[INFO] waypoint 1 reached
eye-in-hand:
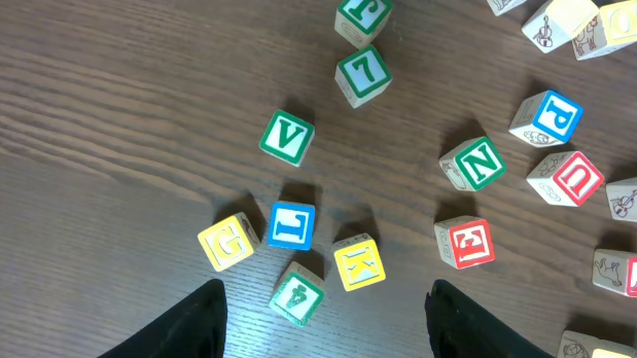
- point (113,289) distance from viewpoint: 0.260 m
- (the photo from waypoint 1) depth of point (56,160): 0.261 m
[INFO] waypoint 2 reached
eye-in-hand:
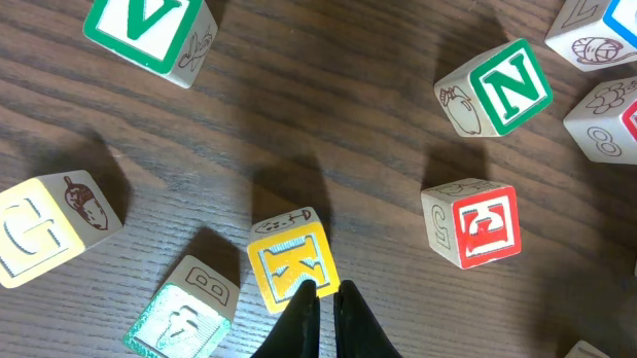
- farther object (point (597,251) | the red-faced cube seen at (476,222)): point (597,251)
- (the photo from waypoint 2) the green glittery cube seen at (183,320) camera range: 0.126 m
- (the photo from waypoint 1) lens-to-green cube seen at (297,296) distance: 0.232 m
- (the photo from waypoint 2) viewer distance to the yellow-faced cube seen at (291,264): 0.128 m
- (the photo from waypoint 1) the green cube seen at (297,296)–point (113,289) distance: 0.147 m
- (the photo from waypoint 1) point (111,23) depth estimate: 0.264 m
